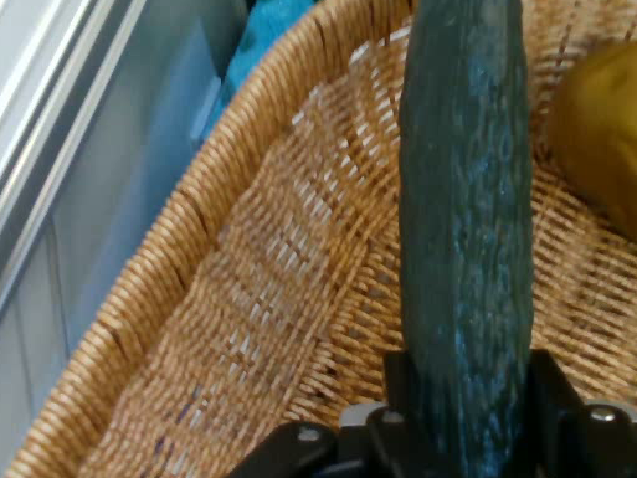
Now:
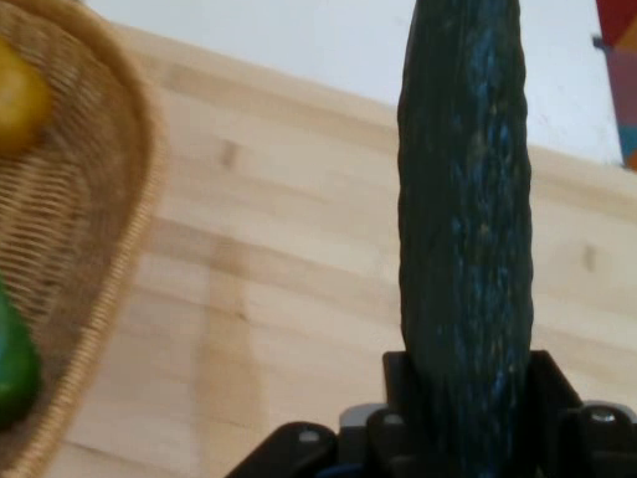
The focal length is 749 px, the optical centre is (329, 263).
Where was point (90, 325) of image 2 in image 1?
out of view
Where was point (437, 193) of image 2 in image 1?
moved
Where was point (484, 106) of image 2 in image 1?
moved
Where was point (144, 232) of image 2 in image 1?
out of view
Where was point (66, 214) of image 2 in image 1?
out of view
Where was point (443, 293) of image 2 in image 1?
moved
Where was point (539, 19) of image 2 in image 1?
out of view
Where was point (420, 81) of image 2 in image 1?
moved
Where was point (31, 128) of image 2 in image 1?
out of view
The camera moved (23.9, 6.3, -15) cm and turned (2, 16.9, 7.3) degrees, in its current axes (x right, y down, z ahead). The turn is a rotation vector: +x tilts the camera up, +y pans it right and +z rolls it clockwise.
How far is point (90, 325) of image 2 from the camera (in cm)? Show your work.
Match in image 1: out of view, so can't triangulate
Depth by eye: about 34.2 cm
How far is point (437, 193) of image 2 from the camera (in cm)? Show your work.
Match in image 1: it moved, so can't triangulate
Depth by eye: about 16.0 cm
